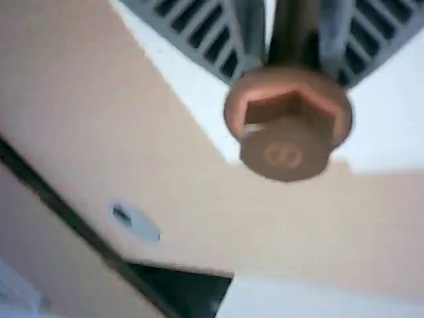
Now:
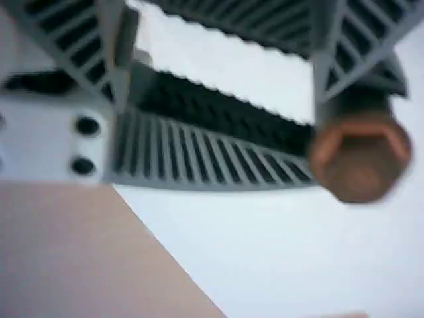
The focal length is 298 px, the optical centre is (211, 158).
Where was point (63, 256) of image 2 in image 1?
out of view
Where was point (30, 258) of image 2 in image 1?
out of view
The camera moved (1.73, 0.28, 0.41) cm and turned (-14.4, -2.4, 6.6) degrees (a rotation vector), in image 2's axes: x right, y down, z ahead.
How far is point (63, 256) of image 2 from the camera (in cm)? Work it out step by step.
Same point in image 1: out of view, so can't triangulate
Estimated depth ≈ 22.0 cm
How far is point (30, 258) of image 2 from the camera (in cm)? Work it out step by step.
Same point in image 1: out of view, so can't triangulate
Estimated depth ≈ 21.2 cm
